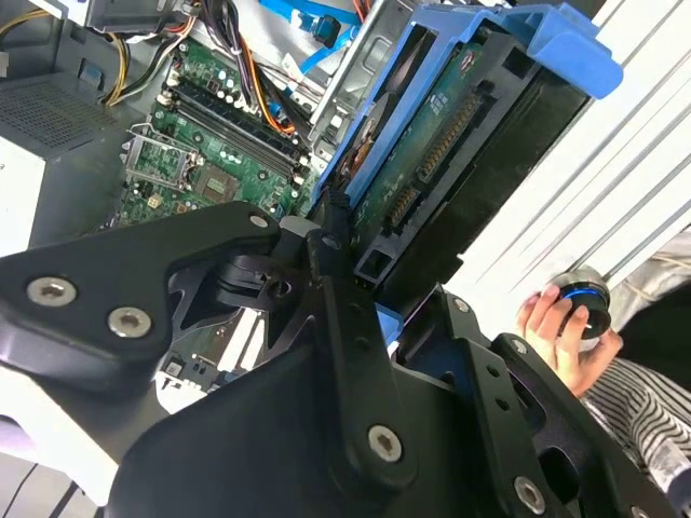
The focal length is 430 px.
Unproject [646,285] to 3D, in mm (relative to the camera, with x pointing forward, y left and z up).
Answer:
(732, -523, -52)

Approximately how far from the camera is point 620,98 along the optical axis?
15.58 inches

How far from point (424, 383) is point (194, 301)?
5.7cm

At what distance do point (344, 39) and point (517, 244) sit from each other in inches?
11.51

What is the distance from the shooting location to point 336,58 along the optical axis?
0.34m

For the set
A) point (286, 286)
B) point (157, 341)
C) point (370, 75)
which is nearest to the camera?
point (157, 341)

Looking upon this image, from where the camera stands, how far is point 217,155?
445mm

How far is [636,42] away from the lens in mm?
373

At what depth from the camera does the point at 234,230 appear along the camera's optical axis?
0.11 meters

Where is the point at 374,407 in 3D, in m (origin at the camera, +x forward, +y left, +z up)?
(0.071, -0.005, -0.025)

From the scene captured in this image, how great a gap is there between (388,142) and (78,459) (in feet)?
0.39

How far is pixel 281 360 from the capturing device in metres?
0.08

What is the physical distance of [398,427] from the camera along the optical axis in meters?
0.07

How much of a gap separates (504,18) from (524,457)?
101 millimetres

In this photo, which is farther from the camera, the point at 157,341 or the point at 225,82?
the point at 225,82

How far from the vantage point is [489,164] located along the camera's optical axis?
4.34 inches

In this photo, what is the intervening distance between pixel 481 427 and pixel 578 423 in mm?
35

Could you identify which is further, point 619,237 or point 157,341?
point 619,237

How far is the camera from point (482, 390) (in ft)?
0.29

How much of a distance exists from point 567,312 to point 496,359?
42.2 cm

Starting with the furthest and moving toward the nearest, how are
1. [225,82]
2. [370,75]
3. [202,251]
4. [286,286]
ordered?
[225,82] > [370,75] > [286,286] > [202,251]

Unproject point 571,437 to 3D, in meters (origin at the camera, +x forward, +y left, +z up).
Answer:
(0.097, -0.052, -0.042)

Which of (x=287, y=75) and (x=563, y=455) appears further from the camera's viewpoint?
(x=287, y=75)
